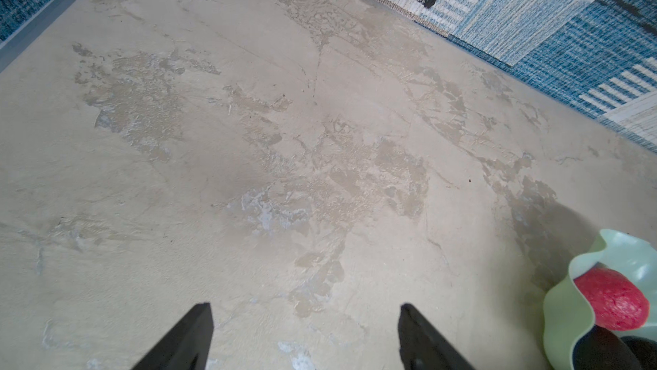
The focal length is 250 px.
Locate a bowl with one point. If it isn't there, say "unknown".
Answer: (558, 308)
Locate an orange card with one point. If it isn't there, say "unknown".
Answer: unknown
